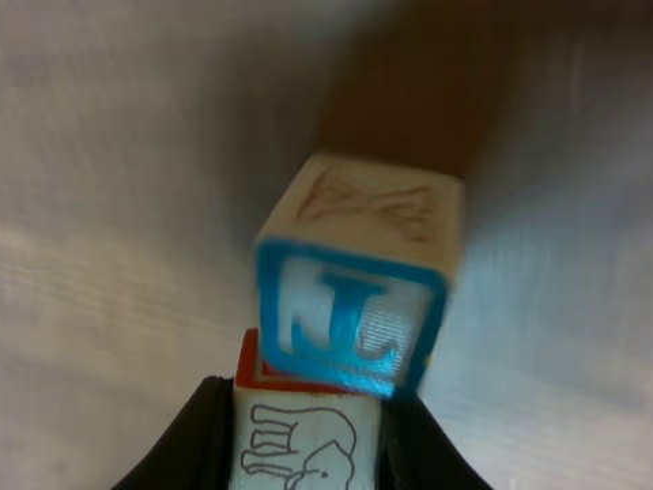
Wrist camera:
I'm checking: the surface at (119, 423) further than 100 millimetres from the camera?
yes

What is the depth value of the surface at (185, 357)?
141 millimetres

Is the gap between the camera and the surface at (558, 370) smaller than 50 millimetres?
no

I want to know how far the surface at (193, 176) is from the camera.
100 millimetres

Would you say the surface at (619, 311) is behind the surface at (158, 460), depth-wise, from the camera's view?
yes

